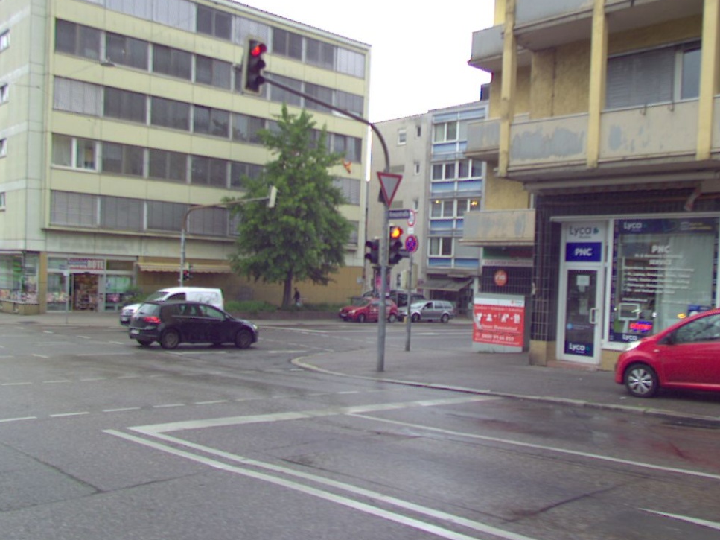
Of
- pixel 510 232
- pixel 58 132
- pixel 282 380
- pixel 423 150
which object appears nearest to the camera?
pixel 282 380

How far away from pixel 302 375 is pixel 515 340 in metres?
9.64

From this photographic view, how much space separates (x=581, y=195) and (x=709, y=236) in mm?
2785

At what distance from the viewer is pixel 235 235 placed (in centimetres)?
4754

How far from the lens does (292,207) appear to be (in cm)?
4152

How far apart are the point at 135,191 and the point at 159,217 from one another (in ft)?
6.90

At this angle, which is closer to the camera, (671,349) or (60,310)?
(671,349)

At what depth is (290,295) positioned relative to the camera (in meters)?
45.3

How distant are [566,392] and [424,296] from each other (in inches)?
1772

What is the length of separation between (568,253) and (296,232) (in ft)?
86.2

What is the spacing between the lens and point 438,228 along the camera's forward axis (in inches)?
2218

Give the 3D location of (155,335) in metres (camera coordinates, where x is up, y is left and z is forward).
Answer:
(-1.87, 6.03, 21.77)

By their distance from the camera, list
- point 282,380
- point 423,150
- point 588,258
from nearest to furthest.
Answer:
point 282,380
point 588,258
point 423,150

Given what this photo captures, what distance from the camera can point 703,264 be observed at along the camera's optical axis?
14.4m

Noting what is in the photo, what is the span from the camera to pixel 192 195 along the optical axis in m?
45.3

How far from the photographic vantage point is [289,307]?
44718mm

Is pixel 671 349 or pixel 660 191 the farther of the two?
pixel 660 191

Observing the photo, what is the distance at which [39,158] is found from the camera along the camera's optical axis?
3966 cm

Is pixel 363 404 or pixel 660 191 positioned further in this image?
pixel 660 191

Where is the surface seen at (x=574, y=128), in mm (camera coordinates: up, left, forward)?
(2693, -4209, 14689)

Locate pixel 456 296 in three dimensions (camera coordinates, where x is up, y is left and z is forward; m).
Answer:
(-1.89, -7.18, 55.31)

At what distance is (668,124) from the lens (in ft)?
43.8

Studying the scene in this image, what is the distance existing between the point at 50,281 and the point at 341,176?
21449 millimetres
